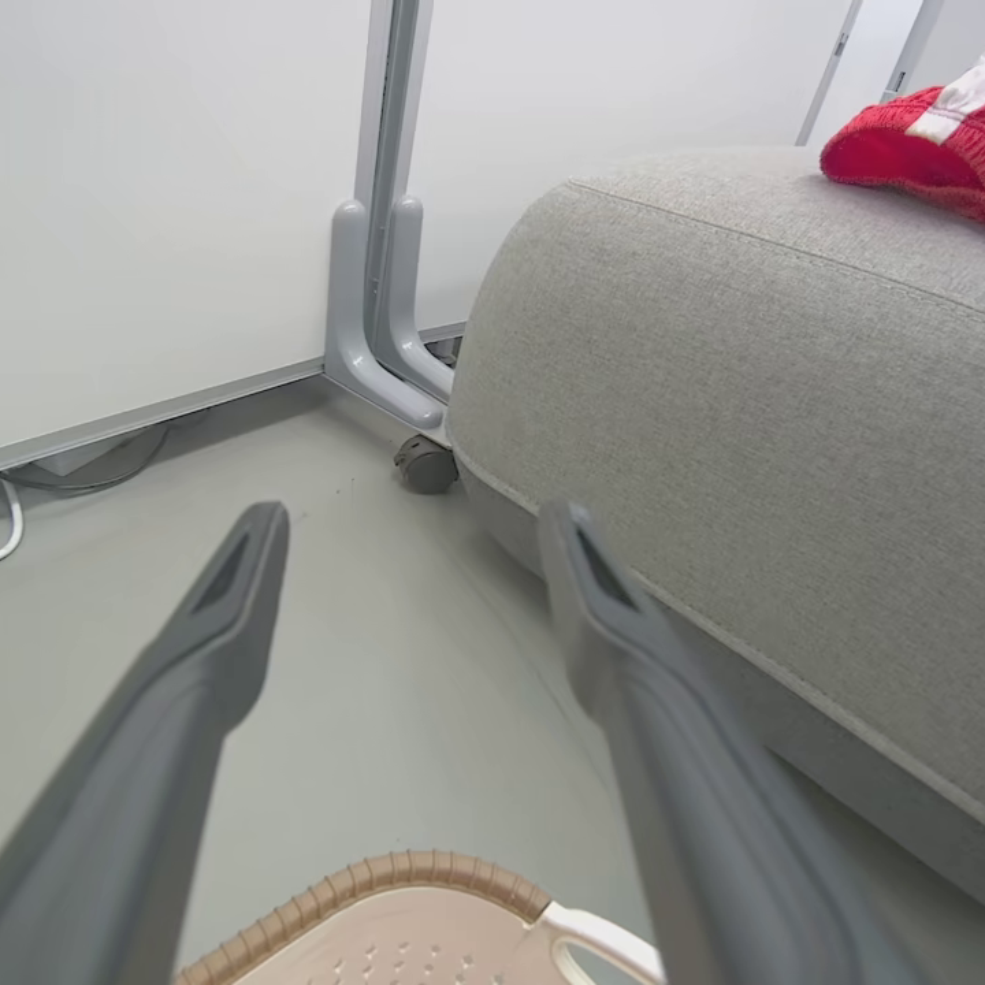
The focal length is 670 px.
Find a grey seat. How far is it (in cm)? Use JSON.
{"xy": [858, 450], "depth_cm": 31.7}
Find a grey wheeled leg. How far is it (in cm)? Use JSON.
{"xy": [349, 315], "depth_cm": 70.9}
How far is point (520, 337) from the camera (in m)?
0.452
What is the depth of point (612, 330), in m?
0.396
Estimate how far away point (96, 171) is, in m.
0.467
